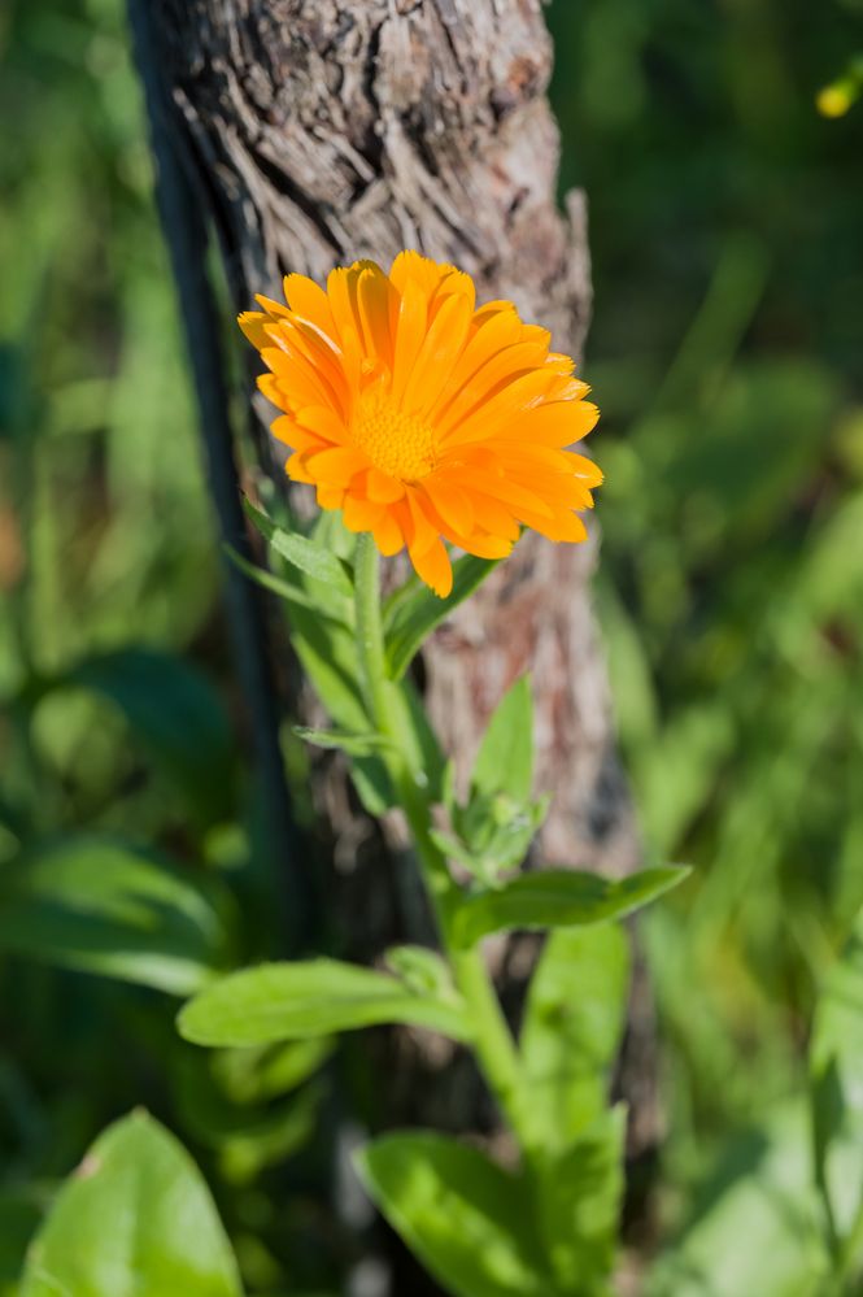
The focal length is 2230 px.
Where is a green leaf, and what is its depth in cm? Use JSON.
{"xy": [310, 1004], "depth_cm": 29.4}
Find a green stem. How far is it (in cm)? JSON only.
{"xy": [432, 857], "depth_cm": 28.9}
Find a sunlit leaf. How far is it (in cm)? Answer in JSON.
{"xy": [574, 1027], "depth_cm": 32.4}
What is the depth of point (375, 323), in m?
0.25
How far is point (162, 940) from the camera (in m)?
0.33
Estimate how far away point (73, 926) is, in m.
0.33
